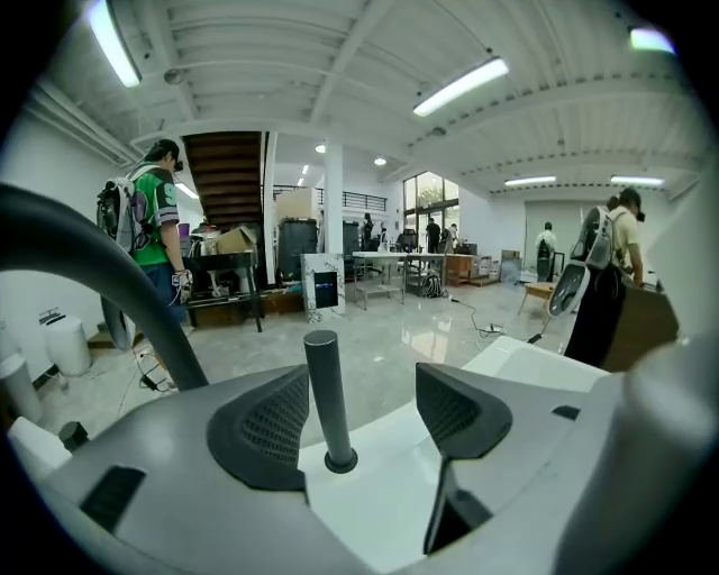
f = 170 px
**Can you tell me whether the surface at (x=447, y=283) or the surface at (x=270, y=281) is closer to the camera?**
the surface at (x=270, y=281)

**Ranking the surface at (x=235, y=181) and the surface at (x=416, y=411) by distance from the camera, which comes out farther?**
the surface at (x=235, y=181)

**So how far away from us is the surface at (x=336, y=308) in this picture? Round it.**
206 centimeters

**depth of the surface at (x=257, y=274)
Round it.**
227 centimeters

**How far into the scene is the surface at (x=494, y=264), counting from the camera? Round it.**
438 centimeters

